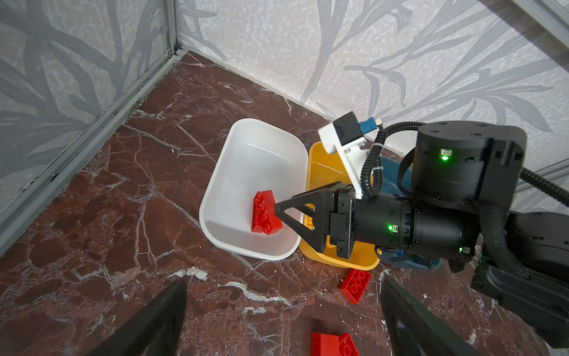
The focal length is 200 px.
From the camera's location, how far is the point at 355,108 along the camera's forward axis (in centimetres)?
61.9

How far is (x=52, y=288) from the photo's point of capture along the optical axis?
24.5 cm

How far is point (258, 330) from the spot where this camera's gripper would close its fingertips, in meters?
0.27

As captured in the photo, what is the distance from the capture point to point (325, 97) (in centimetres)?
60.9

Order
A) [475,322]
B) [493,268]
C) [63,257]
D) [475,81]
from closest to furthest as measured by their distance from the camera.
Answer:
[493,268], [63,257], [475,322], [475,81]

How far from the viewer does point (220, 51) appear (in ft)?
1.83

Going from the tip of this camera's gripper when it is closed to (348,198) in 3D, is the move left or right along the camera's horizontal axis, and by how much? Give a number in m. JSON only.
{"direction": "right", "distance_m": 0.067}

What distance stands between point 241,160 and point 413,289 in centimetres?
46.2

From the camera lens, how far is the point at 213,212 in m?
0.35

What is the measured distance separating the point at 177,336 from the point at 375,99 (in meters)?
0.66

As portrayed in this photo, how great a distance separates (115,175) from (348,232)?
0.37 metres

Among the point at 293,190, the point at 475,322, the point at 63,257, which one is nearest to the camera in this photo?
the point at 63,257

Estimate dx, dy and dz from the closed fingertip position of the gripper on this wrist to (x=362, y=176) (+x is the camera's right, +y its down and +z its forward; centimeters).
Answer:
(8.2, -5.2, 11.1)

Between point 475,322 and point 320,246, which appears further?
point 475,322

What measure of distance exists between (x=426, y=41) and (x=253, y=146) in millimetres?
463

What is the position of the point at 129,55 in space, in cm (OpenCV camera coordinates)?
(-33.7, -24.9, 43.6)

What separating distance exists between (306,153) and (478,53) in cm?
46.7

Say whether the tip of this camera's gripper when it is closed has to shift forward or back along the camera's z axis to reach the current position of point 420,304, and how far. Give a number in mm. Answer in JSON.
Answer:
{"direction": "back", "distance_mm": 19}

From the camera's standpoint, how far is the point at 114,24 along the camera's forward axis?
0.38m

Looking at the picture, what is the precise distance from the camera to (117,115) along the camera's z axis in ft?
1.28

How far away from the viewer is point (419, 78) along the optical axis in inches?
20.72

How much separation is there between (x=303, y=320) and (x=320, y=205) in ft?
0.74

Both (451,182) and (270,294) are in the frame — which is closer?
(451,182)

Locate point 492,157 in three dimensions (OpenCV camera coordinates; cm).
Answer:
(15.2, -1.4, 14.5)

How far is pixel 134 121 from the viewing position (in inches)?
15.04

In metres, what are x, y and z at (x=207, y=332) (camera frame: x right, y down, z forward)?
(-0.107, 0.203, 0.280)

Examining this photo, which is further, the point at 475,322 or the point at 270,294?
the point at 475,322
